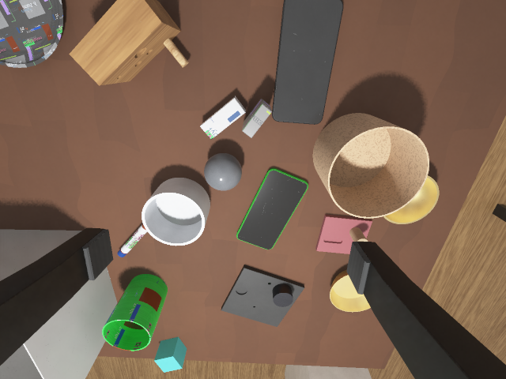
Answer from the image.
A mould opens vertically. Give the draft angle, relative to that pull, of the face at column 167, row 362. 89 deg.
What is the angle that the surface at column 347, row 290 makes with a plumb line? 90 deg.
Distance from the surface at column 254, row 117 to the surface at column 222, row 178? 9.6 centimetres.
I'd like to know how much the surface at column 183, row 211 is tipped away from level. 0 deg.
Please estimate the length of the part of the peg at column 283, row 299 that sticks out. 2.3 centimetres.
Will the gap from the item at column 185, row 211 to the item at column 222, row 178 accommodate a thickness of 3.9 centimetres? No.
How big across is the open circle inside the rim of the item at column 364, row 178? 11.8 centimetres.
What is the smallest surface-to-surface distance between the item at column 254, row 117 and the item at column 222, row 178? 4.5 centimetres.
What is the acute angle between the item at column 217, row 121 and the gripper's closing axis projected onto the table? 39 deg.
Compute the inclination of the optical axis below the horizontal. 64 deg.
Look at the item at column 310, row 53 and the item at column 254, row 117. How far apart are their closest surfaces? 0.4 centimetres.
